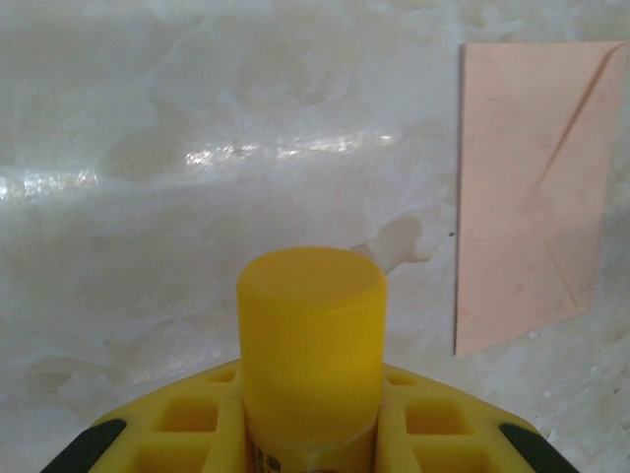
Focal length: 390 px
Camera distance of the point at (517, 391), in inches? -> It's roughly 9.8 in from the lens.
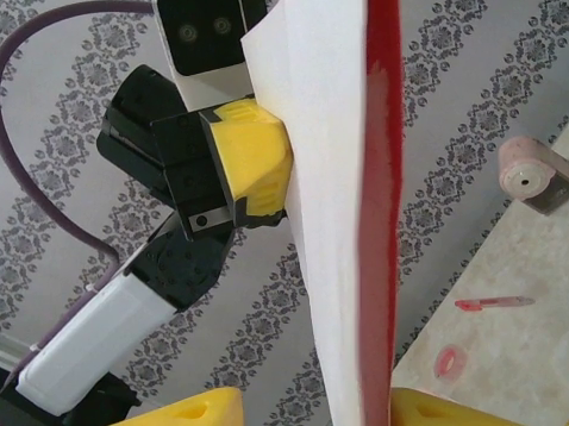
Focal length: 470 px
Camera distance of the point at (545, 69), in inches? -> It's roughly 27.2 in from the lens.
